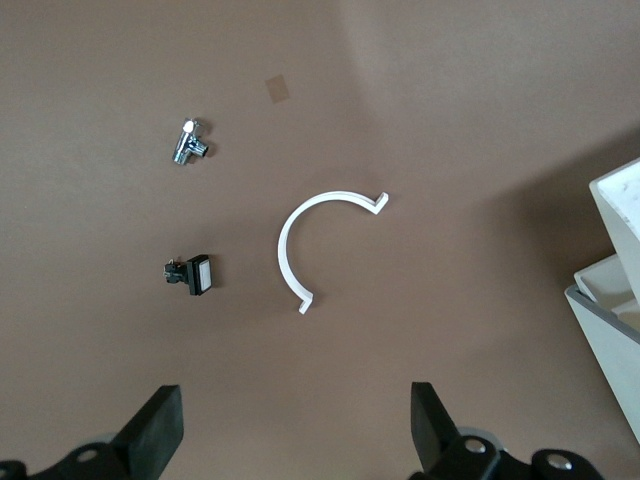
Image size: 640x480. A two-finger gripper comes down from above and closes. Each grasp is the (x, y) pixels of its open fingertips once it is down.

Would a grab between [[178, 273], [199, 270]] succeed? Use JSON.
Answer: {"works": false, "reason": "too_narrow"}

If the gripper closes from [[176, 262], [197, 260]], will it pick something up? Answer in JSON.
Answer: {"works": false, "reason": "too_narrow"}

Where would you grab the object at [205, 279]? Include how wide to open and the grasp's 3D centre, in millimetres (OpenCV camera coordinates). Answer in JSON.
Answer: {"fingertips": [[190, 242], [192, 300]], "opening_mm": 87, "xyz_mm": [-186, 39, 547]}

